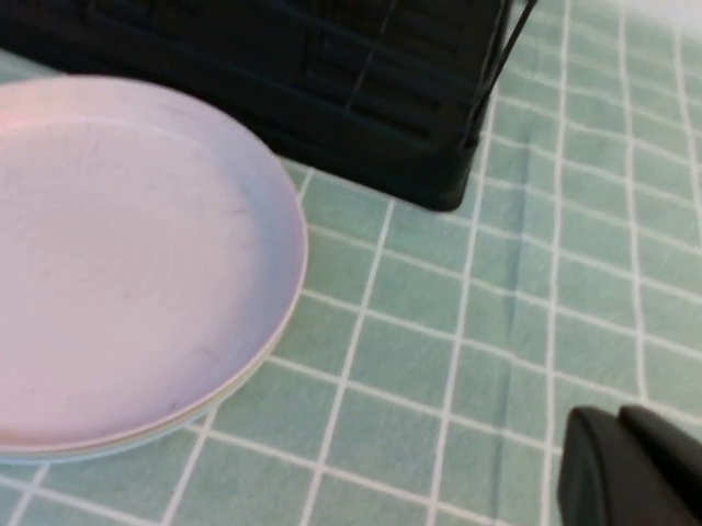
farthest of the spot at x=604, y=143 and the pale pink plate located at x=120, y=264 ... the spot at x=604, y=143
